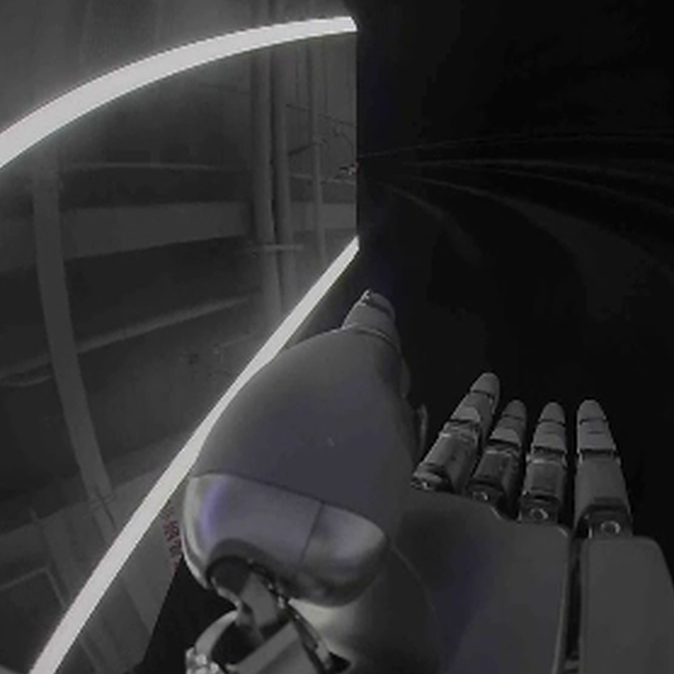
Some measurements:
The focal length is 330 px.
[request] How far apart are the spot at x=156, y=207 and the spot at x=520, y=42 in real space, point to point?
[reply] A string stretched from the spot at x=156, y=207 to the spot at x=520, y=42 would measure 7.0 ft.
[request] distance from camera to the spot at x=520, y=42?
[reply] The spot at x=520, y=42 is at a depth of 2.7 ft.
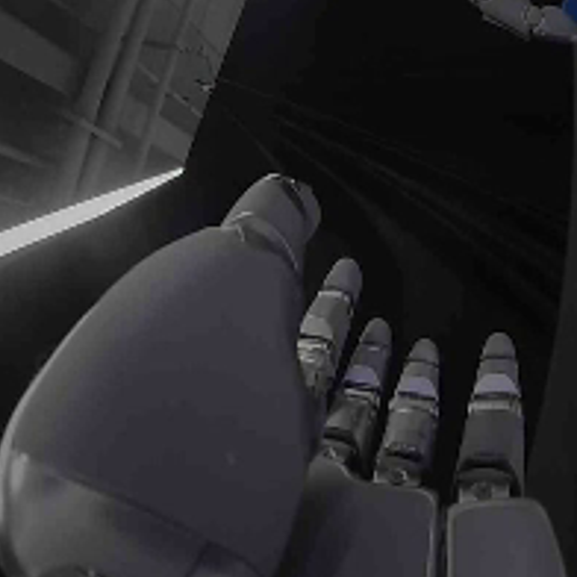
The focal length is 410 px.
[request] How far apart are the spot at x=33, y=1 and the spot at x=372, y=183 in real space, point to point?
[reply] A string stretched from the spot at x=33, y=1 to the spot at x=372, y=183 would measure 7.1 ft.
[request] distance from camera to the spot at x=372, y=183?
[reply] The spot at x=372, y=183 is at a depth of 3.9 ft.
